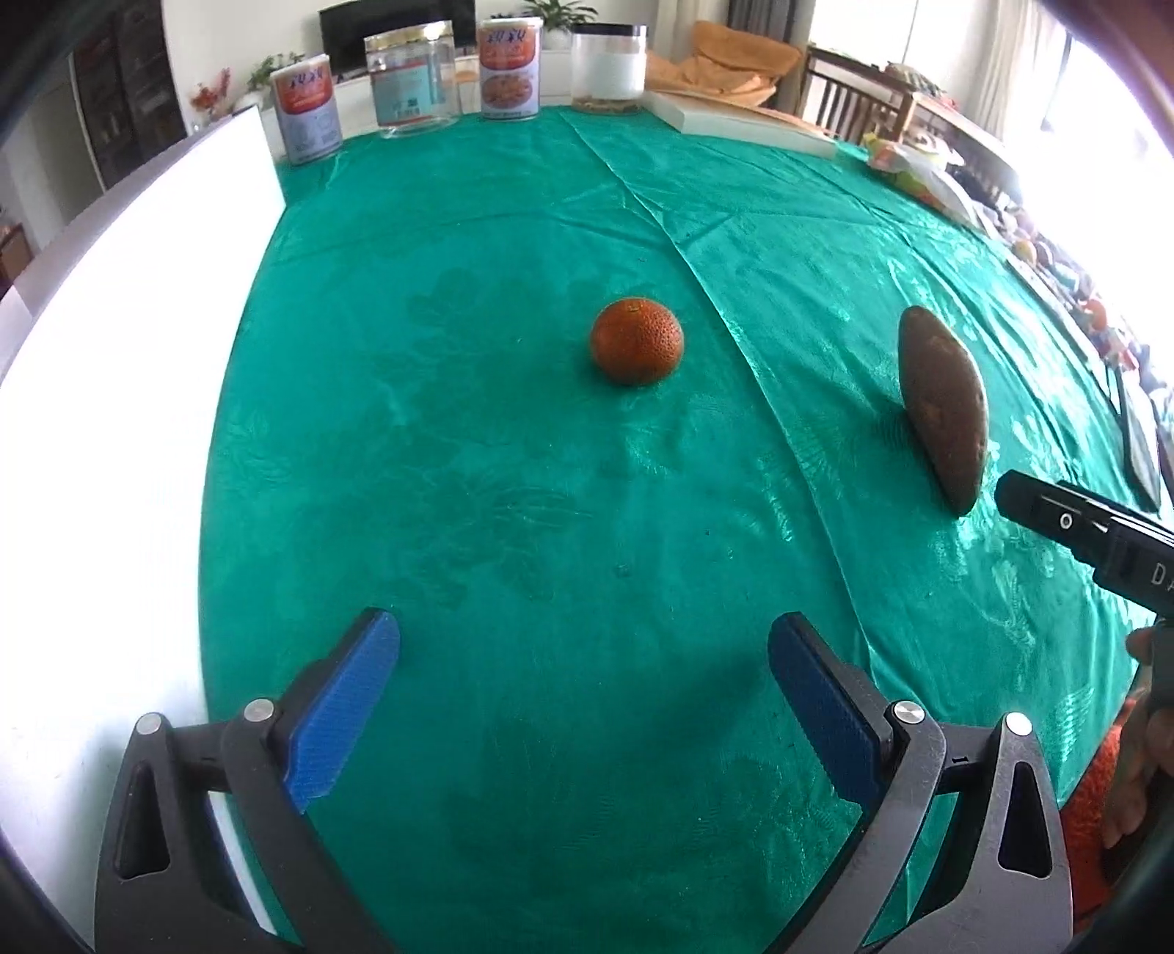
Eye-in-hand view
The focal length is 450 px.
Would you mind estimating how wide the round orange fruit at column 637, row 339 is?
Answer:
The round orange fruit at column 637, row 339 is roughly 3.2 centimetres across.
